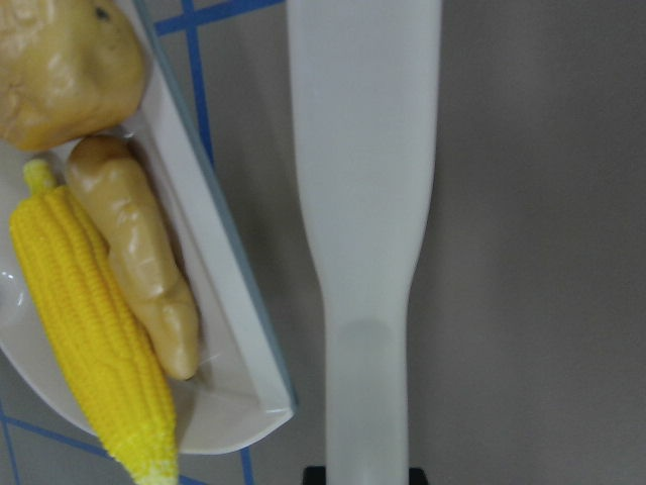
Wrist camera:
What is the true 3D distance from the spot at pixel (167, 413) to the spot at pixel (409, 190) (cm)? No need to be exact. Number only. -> 20
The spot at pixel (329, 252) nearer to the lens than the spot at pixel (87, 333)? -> Yes.
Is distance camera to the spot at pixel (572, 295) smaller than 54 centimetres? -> Yes.
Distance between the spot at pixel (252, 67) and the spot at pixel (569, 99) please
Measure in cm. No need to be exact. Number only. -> 19
